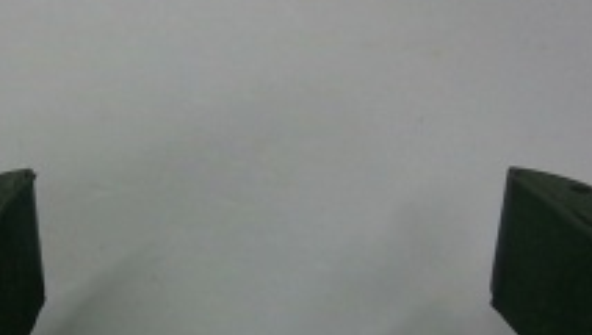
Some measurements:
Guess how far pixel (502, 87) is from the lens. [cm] 15.4 cm
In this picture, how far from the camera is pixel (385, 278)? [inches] 4.7 in
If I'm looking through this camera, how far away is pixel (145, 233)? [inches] 4.7 in
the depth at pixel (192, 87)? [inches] 5.6 in
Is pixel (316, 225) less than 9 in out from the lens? yes
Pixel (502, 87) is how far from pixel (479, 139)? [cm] 1.9 cm
